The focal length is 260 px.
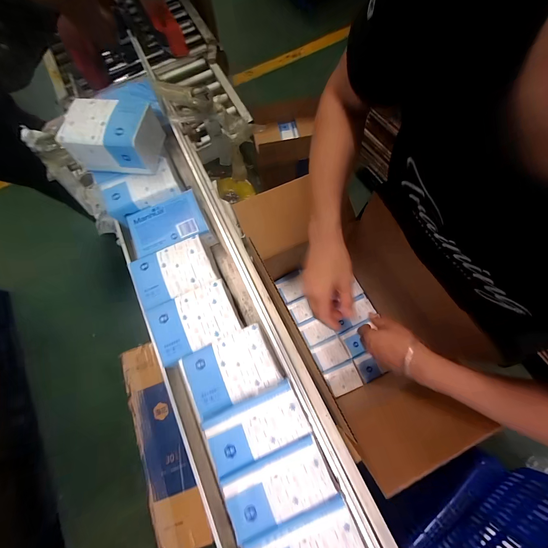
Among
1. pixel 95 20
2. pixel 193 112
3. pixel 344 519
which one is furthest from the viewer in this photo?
pixel 95 20

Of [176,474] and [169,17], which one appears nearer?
[176,474]

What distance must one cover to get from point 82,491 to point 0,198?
1592 mm

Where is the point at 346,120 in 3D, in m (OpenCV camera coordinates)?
(0.094, -0.200, 0.344)

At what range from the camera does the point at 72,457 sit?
1.143 meters

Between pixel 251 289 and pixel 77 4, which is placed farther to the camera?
pixel 77 4

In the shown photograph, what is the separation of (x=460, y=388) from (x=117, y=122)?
1.949 feet

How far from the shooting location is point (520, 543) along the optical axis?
0.596 metres

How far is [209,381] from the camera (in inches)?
13.82

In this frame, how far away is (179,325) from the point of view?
37.8 centimetres

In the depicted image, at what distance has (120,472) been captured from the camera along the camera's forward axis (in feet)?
3.952

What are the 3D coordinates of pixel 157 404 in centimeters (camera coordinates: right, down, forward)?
(-32.0, 35.9, 72.2)

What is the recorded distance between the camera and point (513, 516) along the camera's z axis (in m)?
0.654

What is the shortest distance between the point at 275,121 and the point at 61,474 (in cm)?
180.8

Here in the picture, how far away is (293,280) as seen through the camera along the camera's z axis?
0.676 meters

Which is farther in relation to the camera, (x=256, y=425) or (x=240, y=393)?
(x=240, y=393)

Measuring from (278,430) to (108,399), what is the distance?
1.396 metres

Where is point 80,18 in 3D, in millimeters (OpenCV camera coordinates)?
(-598, -789, 813)

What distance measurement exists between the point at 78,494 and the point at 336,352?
4.257 ft

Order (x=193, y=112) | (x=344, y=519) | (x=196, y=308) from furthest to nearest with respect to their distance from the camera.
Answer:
(x=193, y=112), (x=196, y=308), (x=344, y=519)

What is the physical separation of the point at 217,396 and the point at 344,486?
193 millimetres

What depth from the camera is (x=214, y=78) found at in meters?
1.092

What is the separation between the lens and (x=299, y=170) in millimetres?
1277
